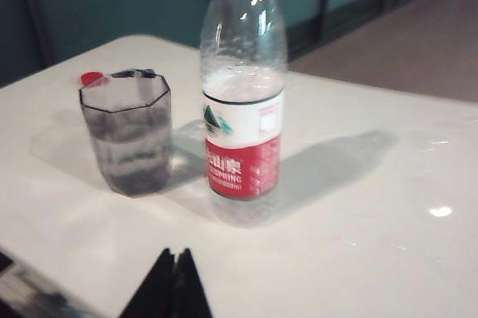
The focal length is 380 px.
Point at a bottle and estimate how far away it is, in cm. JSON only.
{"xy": [243, 47], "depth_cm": 24.7}
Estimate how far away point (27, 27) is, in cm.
135.9
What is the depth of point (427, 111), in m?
0.489
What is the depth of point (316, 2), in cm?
258.5
